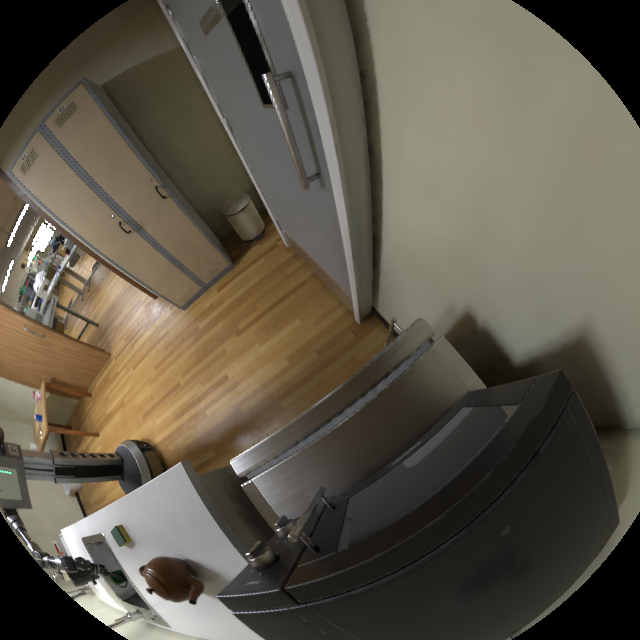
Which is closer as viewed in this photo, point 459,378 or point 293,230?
point 459,378

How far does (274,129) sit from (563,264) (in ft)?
2.603

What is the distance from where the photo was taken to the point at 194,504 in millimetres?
320

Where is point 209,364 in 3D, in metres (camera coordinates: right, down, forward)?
(-0.795, 0.320, 1.463)

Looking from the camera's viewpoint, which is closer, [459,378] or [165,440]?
[459,378]

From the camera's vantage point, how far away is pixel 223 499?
0.377m

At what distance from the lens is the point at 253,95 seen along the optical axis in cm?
41.1

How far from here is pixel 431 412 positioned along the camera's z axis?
370 millimetres

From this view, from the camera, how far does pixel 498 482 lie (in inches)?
4.25

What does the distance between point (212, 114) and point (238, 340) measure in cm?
168.1

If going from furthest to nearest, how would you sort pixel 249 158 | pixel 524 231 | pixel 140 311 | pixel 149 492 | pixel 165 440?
pixel 140 311, pixel 165 440, pixel 249 158, pixel 149 492, pixel 524 231

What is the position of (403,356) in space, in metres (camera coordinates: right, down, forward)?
(0.167, 0.073, 0.426)

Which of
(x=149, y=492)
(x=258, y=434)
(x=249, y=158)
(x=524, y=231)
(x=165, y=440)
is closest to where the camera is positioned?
(x=524, y=231)

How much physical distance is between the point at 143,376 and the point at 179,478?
177.8 cm

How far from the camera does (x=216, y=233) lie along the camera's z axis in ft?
5.998

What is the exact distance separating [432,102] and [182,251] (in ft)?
5.171

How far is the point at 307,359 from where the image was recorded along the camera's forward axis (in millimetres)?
1340

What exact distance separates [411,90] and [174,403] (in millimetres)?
2040

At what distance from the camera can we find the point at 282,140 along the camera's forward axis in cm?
53.0

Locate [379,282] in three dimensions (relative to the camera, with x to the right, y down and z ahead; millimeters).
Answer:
(272, -171, 993)

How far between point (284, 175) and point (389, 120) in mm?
520

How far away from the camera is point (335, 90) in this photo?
273mm

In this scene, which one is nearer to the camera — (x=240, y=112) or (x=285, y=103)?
(x=285, y=103)
